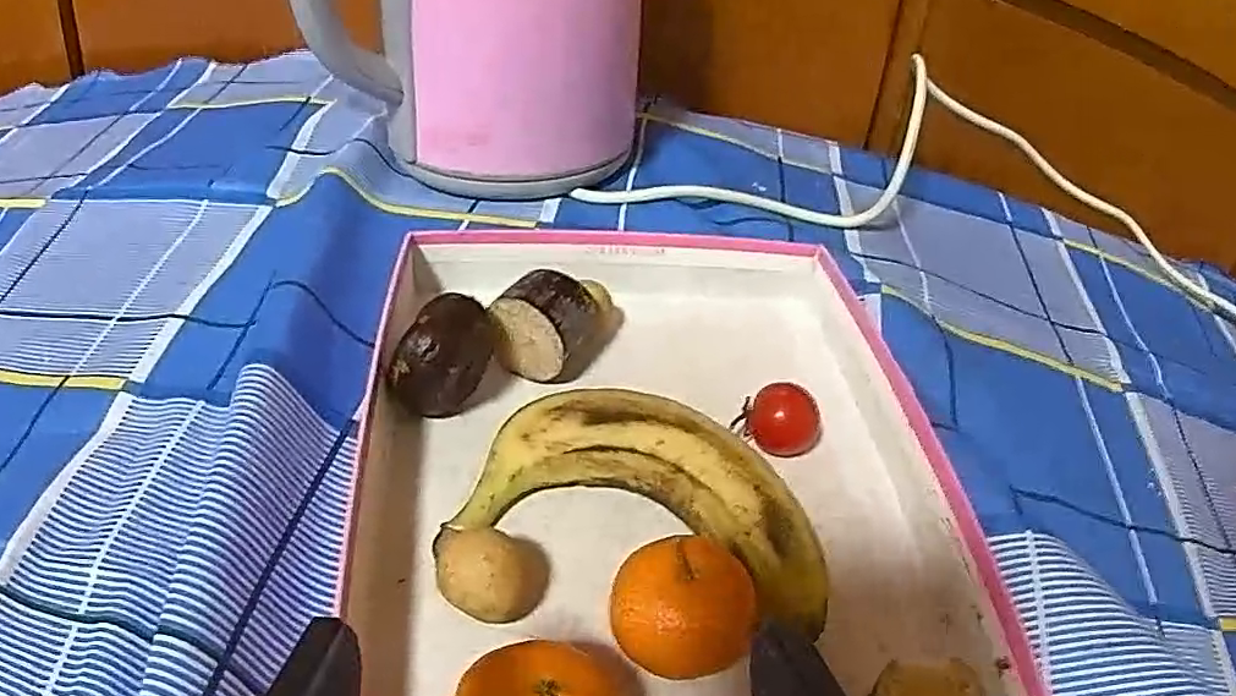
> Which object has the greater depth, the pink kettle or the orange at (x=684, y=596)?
pink kettle
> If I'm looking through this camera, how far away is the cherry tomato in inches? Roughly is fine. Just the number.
10
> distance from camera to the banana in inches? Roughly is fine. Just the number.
9
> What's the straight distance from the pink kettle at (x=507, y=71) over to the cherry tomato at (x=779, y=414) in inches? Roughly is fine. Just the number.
9
